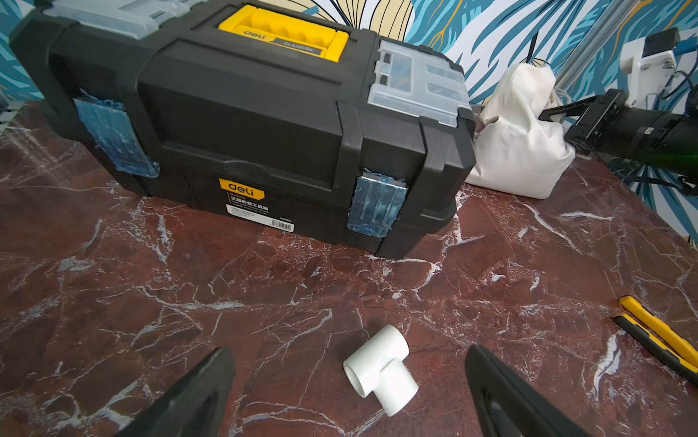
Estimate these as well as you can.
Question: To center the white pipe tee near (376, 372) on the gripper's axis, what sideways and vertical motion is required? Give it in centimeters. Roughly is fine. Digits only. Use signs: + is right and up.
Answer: (+3, -14)

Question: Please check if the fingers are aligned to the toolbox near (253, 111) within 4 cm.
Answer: no

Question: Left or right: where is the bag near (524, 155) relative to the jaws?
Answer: right

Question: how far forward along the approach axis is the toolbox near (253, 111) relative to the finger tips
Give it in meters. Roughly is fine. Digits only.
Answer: 0.15

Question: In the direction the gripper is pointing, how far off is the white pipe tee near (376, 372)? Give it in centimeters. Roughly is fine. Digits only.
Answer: 8

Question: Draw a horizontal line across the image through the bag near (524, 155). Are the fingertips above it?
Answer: no

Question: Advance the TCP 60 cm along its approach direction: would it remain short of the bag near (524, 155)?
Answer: no

